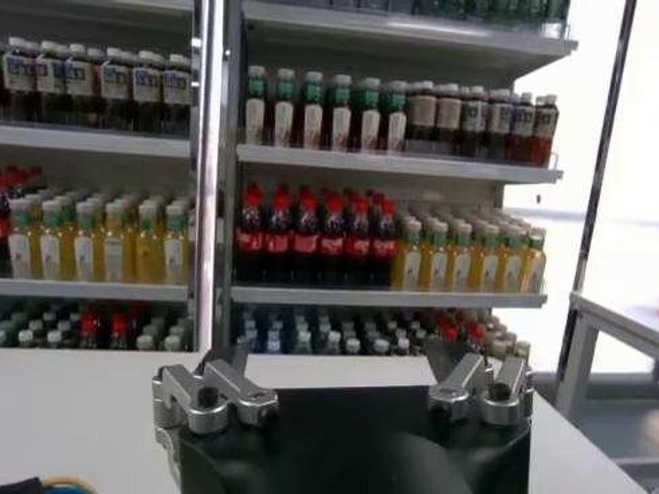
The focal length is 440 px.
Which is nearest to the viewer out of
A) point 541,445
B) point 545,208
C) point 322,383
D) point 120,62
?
point 541,445

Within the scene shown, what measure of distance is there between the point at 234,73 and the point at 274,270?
491 mm

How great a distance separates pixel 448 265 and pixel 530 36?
25.42 inches

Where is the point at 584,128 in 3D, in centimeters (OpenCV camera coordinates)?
(100.1, -46.6, 172.1)

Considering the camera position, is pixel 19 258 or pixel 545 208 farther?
pixel 545 208

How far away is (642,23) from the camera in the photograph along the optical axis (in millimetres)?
1766

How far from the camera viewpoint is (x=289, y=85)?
1112 mm

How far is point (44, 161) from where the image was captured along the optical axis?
1311mm

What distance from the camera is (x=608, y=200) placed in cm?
190.4

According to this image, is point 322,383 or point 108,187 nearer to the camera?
point 322,383

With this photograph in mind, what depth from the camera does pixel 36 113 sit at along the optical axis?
1.048 metres

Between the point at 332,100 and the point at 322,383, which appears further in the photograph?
the point at 332,100

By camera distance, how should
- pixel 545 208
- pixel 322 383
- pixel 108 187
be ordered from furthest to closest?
pixel 545 208
pixel 108 187
pixel 322 383

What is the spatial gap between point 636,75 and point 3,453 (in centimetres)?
229.1

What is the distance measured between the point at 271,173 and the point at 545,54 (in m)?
0.855

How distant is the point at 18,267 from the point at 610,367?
2423 mm

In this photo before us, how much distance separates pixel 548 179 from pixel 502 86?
1.463 ft

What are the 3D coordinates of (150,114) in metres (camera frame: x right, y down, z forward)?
(-0.441, -0.326, 1.082)

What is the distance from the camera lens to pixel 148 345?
3.722ft

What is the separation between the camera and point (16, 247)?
105.4 cm

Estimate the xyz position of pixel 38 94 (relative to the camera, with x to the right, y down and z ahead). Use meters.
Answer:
(-0.692, -0.361, 1.034)

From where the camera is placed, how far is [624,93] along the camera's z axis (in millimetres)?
1813

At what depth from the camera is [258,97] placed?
1.099 meters
